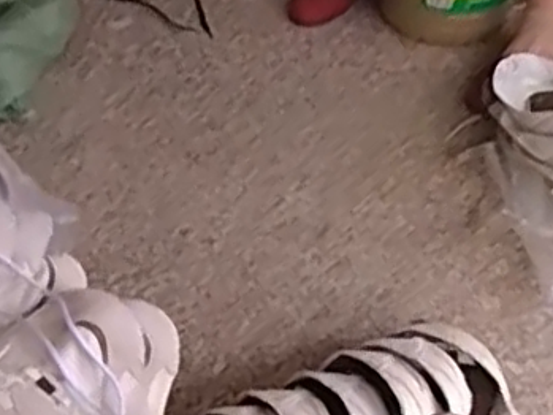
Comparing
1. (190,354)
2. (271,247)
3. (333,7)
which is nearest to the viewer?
(190,354)

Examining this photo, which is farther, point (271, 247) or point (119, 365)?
point (271, 247)

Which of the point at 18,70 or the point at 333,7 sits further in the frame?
the point at 333,7

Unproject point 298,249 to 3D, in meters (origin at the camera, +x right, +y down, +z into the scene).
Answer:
(0.026, 0.049, 1.062)

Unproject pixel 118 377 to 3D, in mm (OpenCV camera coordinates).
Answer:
(-120, 129, 688)

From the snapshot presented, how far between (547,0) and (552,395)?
0.585 metres

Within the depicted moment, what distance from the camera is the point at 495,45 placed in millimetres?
1356

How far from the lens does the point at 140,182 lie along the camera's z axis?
1.118 meters

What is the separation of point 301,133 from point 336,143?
1.91 inches

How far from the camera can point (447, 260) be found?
3.501 ft

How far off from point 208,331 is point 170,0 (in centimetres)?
60.6

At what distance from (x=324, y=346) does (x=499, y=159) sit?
1.195ft

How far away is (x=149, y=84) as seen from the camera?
1242 mm

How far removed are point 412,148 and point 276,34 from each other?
0.973 ft

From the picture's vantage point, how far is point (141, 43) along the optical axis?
129.2cm

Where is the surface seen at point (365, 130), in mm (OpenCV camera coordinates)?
(119, -103, 1226)

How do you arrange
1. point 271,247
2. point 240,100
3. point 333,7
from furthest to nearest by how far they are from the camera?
point 333,7 → point 240,100 → point 271,247

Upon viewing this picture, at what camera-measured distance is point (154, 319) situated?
74.7 centimetres

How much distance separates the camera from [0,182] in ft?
2.933

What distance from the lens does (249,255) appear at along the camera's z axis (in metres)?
1.052

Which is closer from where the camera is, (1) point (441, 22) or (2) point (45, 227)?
(2) point (45, 227)

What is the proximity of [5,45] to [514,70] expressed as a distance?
0.660 metres

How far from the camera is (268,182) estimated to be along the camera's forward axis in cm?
114.2
